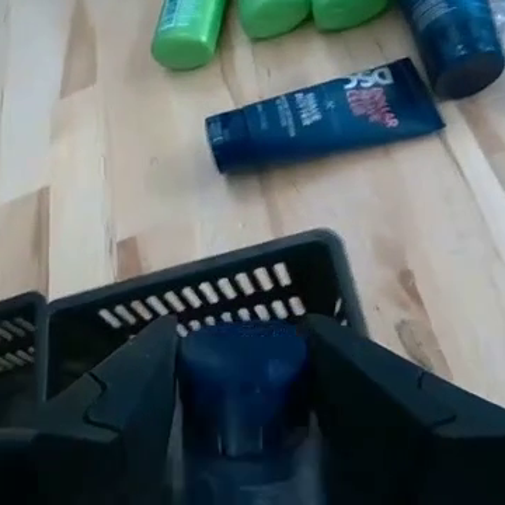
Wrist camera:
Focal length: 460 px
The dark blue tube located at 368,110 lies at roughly 8.0 inches from the camera.
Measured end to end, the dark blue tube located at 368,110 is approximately 3.9 inches.
